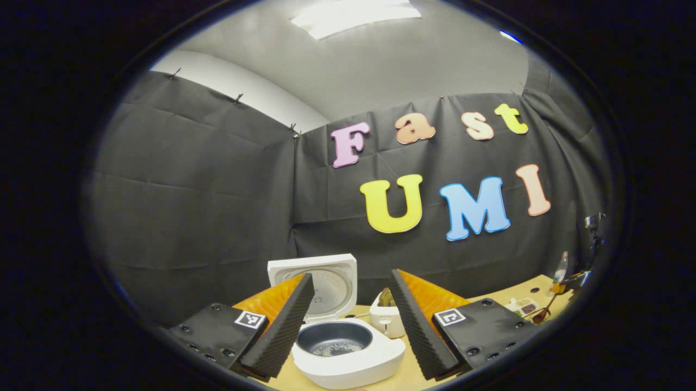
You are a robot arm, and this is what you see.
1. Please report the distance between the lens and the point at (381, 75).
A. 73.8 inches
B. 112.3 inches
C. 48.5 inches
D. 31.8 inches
A
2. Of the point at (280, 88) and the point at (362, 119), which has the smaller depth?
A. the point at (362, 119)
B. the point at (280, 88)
A
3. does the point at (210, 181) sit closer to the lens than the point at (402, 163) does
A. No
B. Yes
B
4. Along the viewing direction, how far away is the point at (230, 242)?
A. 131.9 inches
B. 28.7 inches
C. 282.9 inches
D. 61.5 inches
B
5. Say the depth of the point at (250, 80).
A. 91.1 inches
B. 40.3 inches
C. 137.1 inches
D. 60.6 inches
D
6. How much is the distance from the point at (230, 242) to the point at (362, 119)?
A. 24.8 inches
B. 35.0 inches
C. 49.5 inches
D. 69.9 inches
C
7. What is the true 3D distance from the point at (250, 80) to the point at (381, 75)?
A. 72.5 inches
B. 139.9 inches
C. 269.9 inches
A
